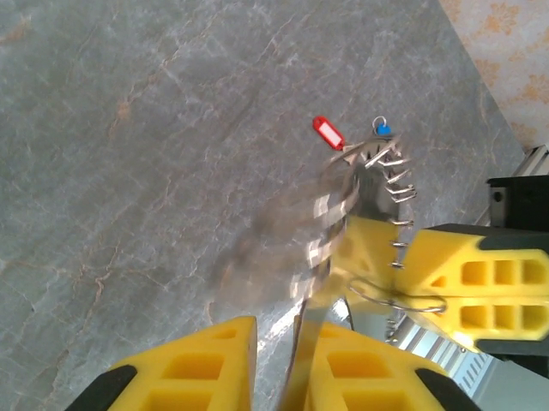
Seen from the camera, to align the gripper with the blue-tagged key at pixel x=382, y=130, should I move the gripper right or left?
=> Right.
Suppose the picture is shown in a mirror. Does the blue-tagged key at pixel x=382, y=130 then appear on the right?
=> No.
